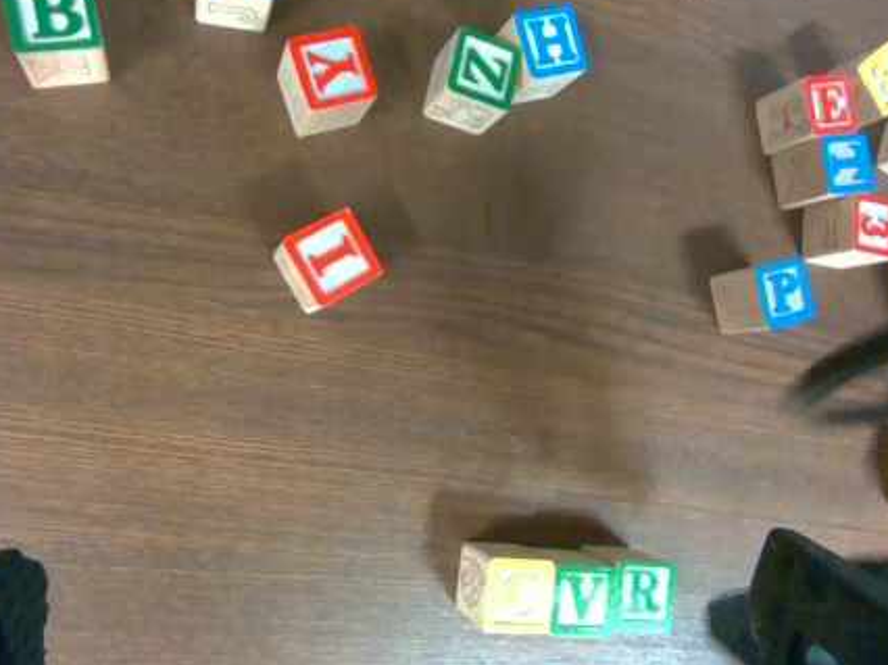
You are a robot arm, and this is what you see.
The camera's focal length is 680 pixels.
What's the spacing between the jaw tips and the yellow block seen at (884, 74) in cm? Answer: 41.0 cm.
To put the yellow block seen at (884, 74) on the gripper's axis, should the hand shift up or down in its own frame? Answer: Up.
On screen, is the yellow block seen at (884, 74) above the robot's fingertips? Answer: Yes.
